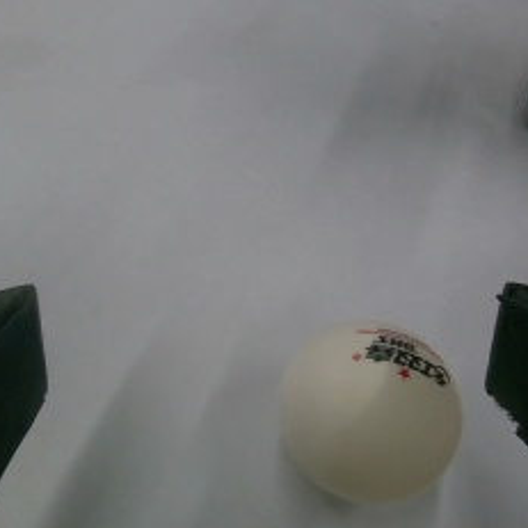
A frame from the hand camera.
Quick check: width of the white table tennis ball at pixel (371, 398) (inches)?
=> The real-world width of the white table tennis ball at pixel (371, 398) is close to 1.5 inches.
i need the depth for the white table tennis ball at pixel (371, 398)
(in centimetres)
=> The white table tennis ball at pixel (371, 398) appears at a camera distance of 9.8 centimetres.
